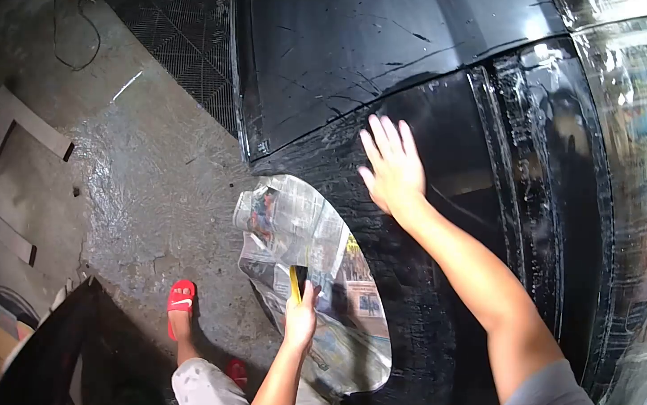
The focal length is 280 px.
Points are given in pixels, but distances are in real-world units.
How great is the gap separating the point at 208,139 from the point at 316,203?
73.8cm

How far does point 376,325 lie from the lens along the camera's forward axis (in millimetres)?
615

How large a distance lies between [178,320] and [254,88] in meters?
0.930

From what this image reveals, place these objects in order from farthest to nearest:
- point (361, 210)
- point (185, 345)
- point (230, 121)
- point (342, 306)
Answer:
point (230, 121) > point (185, 345) > point (342, 306) > point (361, 210)

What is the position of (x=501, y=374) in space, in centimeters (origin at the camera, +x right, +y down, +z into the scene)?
(18.7, 20.0, 21.3)

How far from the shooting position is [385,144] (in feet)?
1.513

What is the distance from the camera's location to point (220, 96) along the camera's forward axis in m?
1.211

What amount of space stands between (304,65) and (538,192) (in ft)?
1.864

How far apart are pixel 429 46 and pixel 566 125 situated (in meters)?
0.261

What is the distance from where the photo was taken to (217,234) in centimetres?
117.9

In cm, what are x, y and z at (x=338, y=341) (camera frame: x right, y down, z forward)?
(3.2, 41.5, 74.5)

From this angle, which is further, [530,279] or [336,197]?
[336,197]

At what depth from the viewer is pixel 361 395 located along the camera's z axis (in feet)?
2.389

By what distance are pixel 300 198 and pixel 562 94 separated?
2.175 feet

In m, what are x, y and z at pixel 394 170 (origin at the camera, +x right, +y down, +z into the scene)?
(0.118, -0.053, 0.445)

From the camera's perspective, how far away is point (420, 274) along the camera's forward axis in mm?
482

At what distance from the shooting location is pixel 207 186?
1.166 metres

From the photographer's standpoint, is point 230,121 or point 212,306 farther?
point 230,121

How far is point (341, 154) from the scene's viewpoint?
0.573 m

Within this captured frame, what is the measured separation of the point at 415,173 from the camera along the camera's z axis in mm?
423

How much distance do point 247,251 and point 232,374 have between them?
62.2cm

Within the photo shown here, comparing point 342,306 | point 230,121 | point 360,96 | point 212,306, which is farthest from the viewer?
point 230,121

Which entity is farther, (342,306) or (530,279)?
(342,306)
